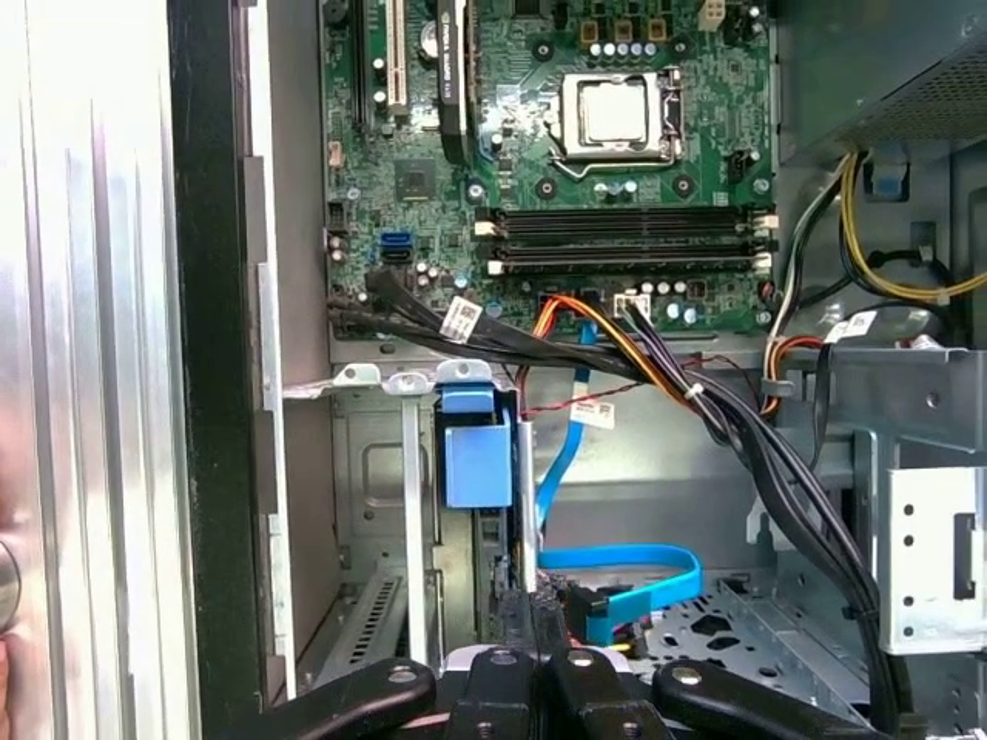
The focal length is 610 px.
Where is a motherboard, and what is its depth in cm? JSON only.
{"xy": [529, 150], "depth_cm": 33.0}
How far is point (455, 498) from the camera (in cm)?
19.6
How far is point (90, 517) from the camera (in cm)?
35.7
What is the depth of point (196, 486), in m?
0.178
